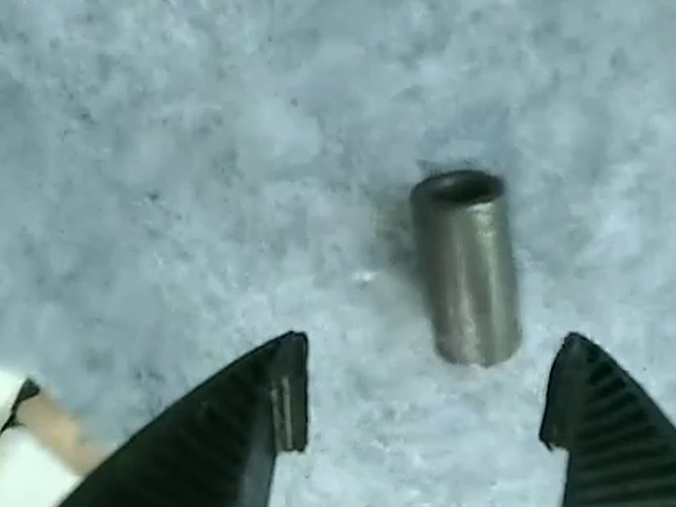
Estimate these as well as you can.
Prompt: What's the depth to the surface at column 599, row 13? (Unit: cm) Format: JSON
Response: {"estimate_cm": 12}

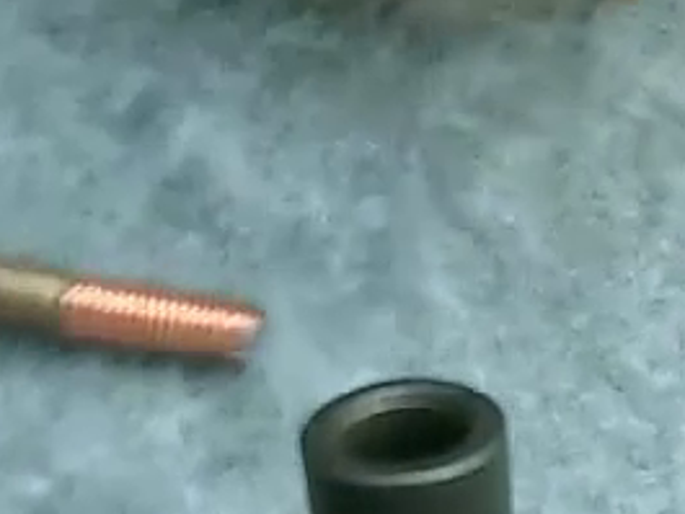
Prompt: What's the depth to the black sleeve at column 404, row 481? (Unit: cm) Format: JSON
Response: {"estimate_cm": 10}

